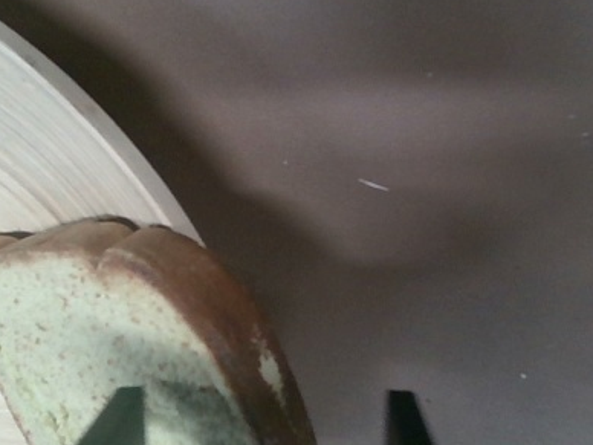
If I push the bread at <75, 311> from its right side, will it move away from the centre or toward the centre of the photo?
Away from the centre.
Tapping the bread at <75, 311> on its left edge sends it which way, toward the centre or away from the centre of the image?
Toward the centre.
